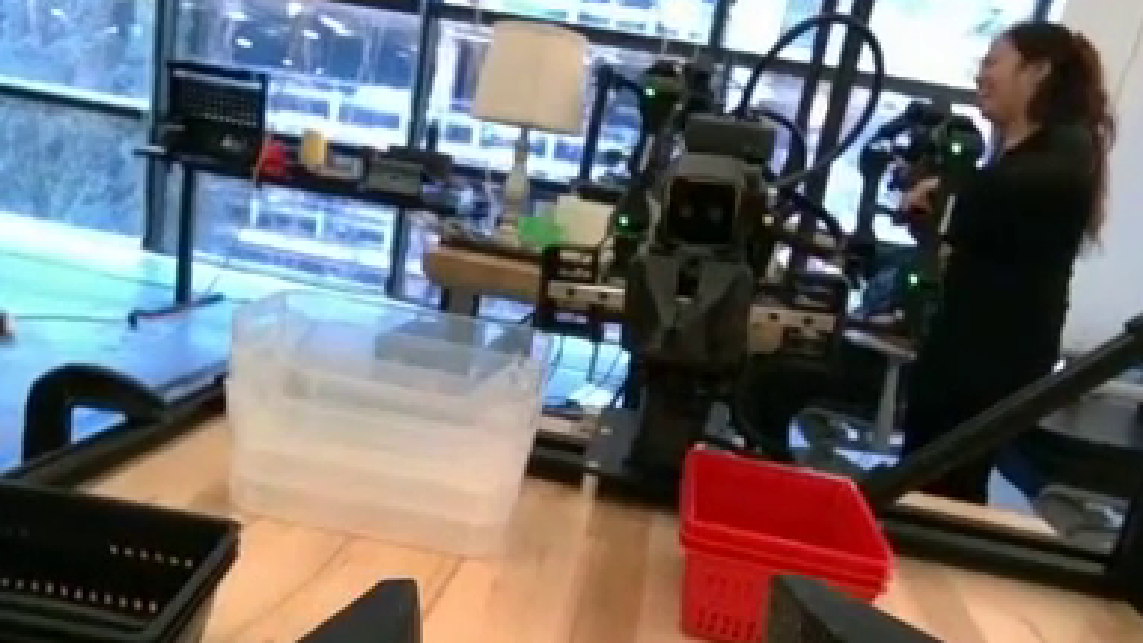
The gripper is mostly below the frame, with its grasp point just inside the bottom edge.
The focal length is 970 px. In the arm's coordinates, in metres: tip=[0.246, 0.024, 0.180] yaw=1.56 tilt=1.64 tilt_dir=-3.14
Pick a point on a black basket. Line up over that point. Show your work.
Black basket: at (61, 623)
Where the gripper would land: below the picture
Offset right in the picture ≈ -0.146 m
Offset up in the picture ≈ 0.206 m
Picture right, in the arm's axes = (cos(yaw), sin(yaw)) = (cos(1.56), sin(1.56)) = (0.011, 1.000)
Picture up, in the arm's axes = (-sin(yaw), cos(yaw)) = (-1.000, 0.011)
Move = offset right · picture right + offset up · picture up = -0.146 · (0.011, 1.000) + 0.206 · (-1.000, 0.011) = (-0.208, -0.144) m
Target = tip + move = (0.246, 0.024) + (-0.208, -0.144) = (0.038, -0.120) m
Distance to move = √((-0.208)² + (-0.144)²) = 0.253 m
Lined up before moving (within 0.02 m)? 0.253 ≥ 0.02, so no
